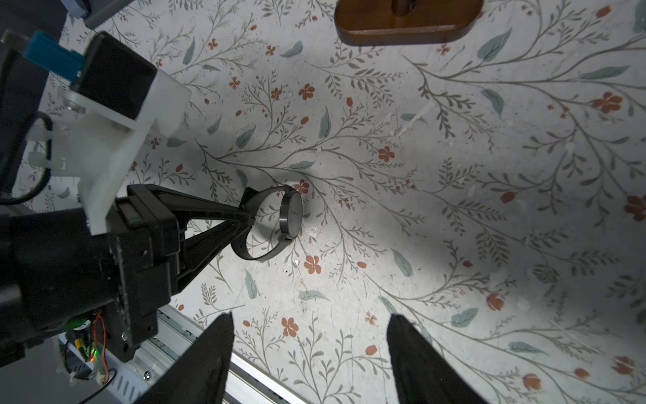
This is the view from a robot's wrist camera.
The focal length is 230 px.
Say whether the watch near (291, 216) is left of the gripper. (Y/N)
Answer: Y.
